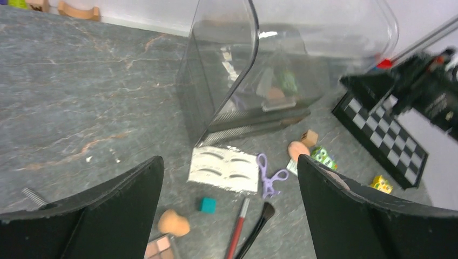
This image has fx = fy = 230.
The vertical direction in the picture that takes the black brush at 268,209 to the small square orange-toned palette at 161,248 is down.
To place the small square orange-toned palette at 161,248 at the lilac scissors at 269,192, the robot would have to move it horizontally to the right in the image.
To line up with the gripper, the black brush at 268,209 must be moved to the left in this image.
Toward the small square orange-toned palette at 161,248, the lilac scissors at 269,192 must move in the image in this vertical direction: down.
